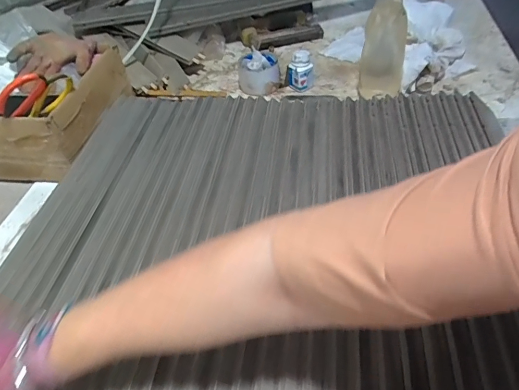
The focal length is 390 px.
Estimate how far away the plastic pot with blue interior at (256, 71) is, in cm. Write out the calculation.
Edges: (252, 46), (252, 95)
Physical size ≈ 10.3 cm
Size in pixels = 95 - 46 = 49 px
Distance from the camera = focal length * physical size / size in pixels = 390 * 10.3 / 49 = 82.0 cm
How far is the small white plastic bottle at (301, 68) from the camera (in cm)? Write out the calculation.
Edges: (300, 49), (300, 92)
Physical size ≈ 8.6 cm
Size in pixels = 92 - 49 = 43 px
Distance from the camera = focal length * physical size / size in pixels = 390 * 8.6 / 43 = 78.0 cm
